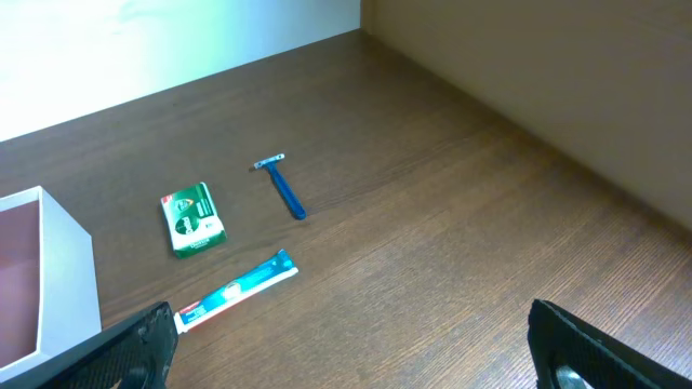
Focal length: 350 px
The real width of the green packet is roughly 5.5 cm.
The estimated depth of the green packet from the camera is 40.2 cm.
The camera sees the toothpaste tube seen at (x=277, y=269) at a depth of 38.4 cm.
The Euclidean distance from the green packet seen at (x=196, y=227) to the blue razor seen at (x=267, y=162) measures 14.3 cm.
